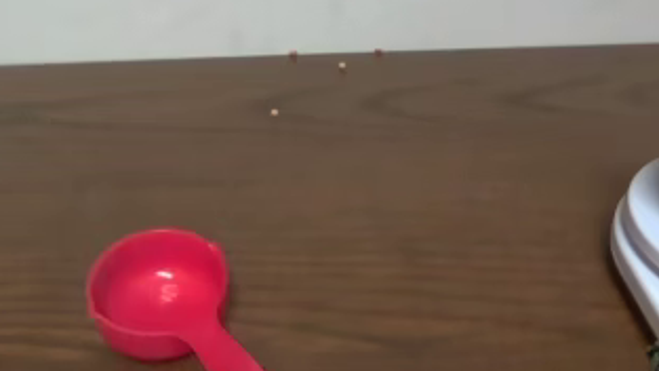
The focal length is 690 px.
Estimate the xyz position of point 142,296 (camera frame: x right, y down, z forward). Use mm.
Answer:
(-93, 54, 339)

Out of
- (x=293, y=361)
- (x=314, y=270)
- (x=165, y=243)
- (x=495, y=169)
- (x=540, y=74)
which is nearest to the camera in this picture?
(x=293, y=361)

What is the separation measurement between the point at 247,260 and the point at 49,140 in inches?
8.19

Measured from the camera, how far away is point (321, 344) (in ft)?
1.06

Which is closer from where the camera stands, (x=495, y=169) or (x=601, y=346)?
(x=601, y=346)

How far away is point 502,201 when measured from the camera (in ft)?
1.37

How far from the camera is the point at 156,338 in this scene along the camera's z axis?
0.980ft

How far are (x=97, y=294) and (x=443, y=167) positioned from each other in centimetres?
23.2

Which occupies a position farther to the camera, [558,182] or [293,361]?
[558,182]

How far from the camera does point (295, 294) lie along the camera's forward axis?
352 millimetres

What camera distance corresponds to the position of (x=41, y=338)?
0.33 metres

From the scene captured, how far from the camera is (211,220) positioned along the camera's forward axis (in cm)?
40.6

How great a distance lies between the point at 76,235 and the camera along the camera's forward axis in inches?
15.59

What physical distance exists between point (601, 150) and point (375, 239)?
0.600ft

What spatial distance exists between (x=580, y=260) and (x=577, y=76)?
24.0cm

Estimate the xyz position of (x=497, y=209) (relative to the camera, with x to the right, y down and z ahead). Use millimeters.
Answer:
(100, 14, 411)

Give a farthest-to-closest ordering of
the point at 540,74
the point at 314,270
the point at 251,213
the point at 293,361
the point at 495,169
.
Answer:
the point at 540,74
the point at 495,169
the point at 251,213
the point at 314,270
the point at 293,361

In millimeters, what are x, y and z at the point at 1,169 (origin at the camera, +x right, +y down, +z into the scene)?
(-222, -11, 458)

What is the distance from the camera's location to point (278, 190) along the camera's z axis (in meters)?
0.43

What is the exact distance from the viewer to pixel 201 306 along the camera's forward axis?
33.0 centimetres

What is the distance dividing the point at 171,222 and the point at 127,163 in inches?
3.22

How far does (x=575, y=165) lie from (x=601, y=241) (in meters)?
0.08

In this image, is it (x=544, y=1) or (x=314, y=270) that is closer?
(x=314, y=270)
